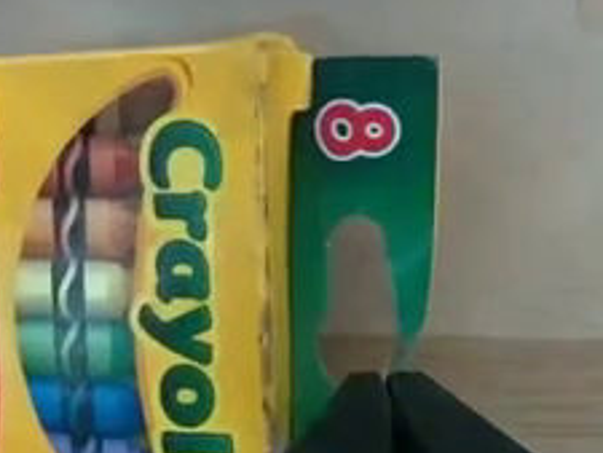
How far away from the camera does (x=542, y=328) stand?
12.2cm

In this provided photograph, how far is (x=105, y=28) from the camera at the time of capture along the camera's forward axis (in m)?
0.13

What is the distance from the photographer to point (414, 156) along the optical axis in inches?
4.51

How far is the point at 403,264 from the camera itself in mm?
117

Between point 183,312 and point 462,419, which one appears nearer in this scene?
point 462,419

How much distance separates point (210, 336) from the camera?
115 millimetres

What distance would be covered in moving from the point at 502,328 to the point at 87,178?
61mm

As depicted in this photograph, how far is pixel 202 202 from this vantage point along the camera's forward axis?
0.11m

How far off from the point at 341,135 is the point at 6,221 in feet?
0.15

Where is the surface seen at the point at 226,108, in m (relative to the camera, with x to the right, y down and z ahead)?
(-0.009, -0.015, 0.111)

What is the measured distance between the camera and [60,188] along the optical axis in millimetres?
117

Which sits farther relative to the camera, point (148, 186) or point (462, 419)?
point (148, 186)

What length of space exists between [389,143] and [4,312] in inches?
2.26

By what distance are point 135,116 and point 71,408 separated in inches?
1.61

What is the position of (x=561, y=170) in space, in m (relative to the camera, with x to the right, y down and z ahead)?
(0.036, -0.008, 0.120)

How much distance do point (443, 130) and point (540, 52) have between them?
0.02 m

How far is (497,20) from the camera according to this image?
4.71 inches

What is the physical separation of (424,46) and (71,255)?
5.6 centimetres

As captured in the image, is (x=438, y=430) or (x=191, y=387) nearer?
(x=438, y=430)

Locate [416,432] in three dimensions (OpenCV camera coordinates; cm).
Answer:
(1.2, 2.1, 8.6)

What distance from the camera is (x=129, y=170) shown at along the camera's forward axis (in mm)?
115
